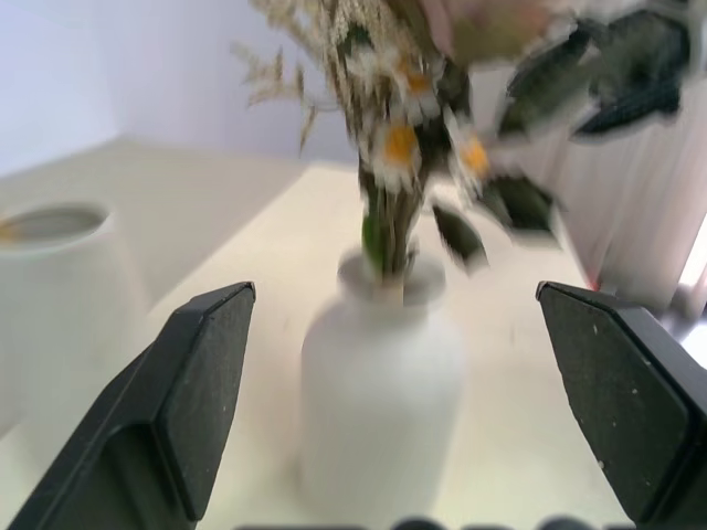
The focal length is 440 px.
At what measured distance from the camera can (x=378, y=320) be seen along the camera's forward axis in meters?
0.177

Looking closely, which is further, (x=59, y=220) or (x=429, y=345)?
(x=59, y=220)

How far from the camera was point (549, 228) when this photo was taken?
147mm

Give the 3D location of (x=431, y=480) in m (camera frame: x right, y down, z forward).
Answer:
(0.040, 0.112, 0.226)

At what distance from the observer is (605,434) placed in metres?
0.077

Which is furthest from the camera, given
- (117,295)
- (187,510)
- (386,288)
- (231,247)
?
(231,247)

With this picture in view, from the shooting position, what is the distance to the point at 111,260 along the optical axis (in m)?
0.204

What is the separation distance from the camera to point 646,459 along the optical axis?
67 millimetres

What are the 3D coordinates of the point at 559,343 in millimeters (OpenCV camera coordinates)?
(45, 17, 95)

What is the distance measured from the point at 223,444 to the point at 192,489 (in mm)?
15

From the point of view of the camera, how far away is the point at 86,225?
0.217m

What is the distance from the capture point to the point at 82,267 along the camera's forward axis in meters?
0.192

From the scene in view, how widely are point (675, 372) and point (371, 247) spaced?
11.7 centimetres

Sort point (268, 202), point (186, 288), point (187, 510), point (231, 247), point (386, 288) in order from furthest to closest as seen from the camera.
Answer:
point (268, 202) > point (231, 247) > point (186, 288) > point (386, 288) > point (187, 510)

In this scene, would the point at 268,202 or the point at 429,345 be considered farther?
the point at 268,202

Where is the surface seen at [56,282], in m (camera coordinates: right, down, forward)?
(-0.129, 0.007, 0.188)

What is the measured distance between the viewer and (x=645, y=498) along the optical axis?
6.7 centimetres

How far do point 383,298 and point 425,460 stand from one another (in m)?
0.094

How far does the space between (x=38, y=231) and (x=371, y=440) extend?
18.8 cm

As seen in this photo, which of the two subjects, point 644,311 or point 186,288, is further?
point 186,288

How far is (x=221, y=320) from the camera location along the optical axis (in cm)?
8.1

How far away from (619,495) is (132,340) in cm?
21.8
